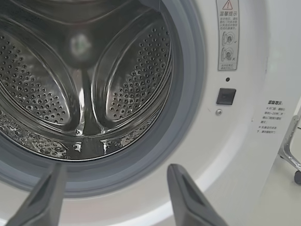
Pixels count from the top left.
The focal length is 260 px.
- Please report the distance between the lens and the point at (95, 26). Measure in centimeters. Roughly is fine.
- Looks like 53 centimeters.
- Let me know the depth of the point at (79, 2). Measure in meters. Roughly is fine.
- I'd say 0.48 meters.
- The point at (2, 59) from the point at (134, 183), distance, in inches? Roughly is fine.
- Around 17 inches, point to point.
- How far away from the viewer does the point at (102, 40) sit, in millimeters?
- Depth: 550 millimeters.
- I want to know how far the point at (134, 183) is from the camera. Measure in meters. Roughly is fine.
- It's 0.36 meters away.
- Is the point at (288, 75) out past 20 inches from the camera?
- no
